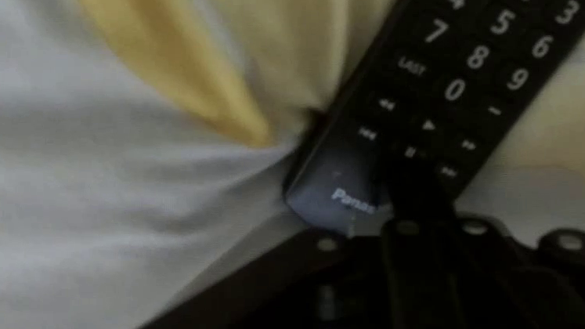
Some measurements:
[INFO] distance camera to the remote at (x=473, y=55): 138 millimeters
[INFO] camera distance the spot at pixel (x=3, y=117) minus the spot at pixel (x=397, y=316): 47 millimeters
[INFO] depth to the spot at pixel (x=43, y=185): 142 millimeters
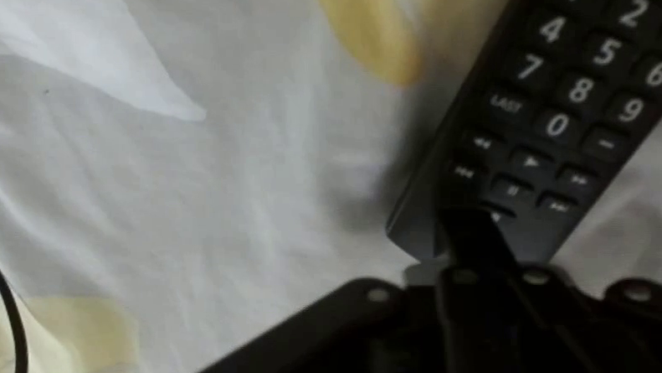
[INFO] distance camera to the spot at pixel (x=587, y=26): 144 millimeters
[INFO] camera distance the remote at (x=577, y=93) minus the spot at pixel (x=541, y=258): -29 millimeters
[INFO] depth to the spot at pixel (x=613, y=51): 145 millimeters
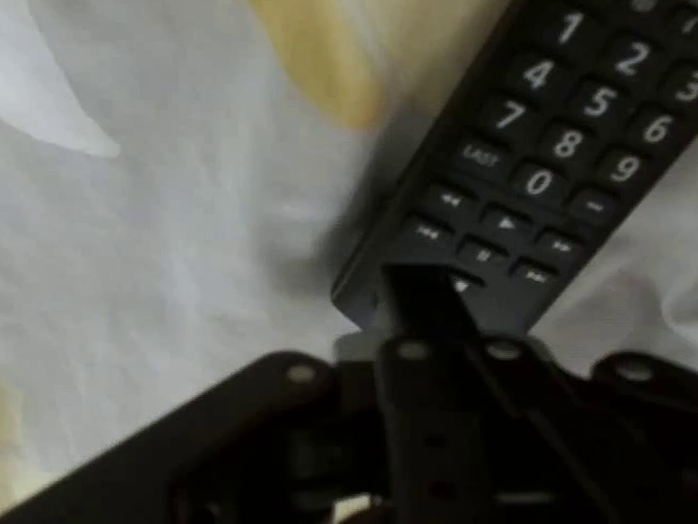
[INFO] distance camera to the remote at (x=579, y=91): 169 millimeters
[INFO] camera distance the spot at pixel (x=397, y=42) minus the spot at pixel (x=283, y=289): -40 millimeters
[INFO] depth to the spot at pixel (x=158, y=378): 240 millimeters
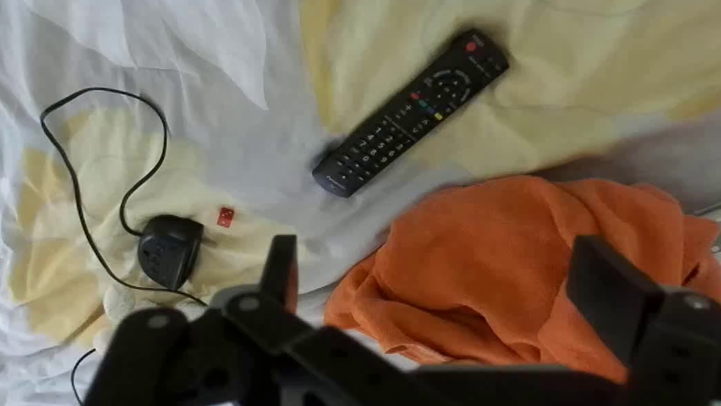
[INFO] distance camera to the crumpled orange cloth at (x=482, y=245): 454 millimeters
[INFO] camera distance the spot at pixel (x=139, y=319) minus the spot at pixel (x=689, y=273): -337 millimeters
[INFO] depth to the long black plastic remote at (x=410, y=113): 463 millimeters
